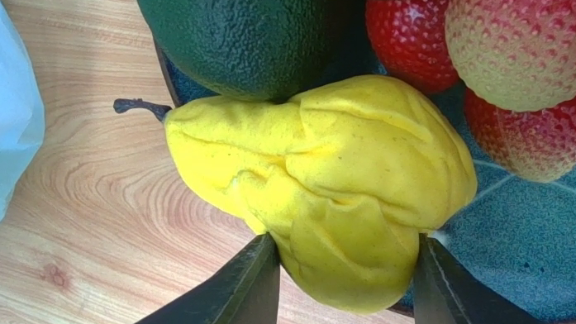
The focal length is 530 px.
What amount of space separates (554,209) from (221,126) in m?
0.103

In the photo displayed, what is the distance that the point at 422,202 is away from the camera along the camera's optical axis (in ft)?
0.415

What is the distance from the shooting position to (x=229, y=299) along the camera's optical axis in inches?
3.88

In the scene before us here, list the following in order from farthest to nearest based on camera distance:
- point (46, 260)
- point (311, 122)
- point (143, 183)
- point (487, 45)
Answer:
point (46, 260), point (143, 183), point (311, 122), point (487, 45)

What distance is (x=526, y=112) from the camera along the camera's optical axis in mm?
125

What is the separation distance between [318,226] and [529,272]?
0.075m

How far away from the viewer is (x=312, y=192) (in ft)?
0.424

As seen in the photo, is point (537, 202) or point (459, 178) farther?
point (537, 202)

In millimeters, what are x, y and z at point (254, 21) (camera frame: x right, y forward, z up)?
(-7, 127, 33)

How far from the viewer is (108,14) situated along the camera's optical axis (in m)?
0.219

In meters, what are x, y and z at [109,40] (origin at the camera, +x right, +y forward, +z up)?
(-0.070, 0.222, 0.048)

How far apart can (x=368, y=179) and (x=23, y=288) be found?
214mm

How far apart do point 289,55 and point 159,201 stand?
118 millimetres

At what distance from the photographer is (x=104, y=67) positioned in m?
0.225

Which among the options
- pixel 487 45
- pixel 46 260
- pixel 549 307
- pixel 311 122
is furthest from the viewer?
pixel 46 260

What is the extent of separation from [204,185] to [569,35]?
9.9 centimetres

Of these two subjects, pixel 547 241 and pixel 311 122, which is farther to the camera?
pixel 547 241

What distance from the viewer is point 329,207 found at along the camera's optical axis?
0.127 metres

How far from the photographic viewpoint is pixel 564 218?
154mm

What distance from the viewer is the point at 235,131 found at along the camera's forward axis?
0.141 m

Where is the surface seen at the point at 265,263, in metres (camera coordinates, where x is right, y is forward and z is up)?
(-0.005, 0.132, -0.025)

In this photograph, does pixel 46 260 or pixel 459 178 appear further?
pixel 46 260
